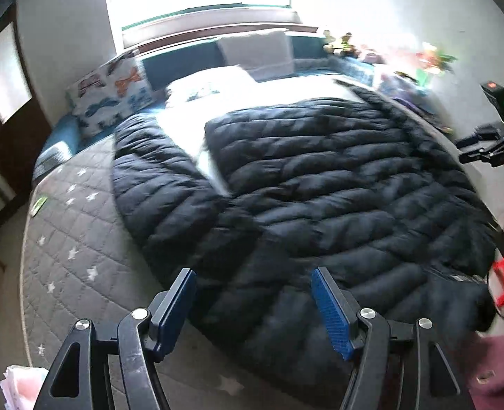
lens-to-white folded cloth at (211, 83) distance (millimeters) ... 1231
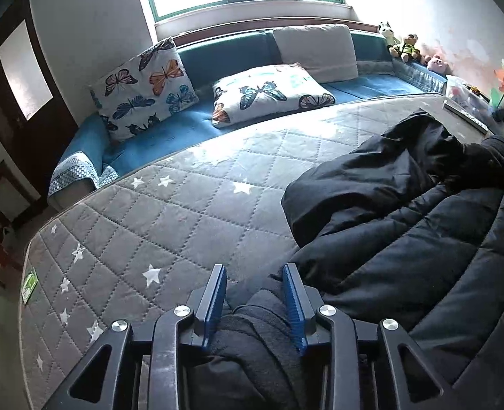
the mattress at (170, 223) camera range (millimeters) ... 250
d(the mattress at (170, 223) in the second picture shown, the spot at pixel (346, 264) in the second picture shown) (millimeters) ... 208
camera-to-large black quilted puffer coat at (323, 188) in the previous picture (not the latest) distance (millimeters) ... 320
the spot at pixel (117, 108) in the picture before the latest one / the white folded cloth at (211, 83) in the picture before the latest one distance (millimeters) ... 739
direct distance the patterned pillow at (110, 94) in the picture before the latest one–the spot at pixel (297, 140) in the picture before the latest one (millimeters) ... 1549
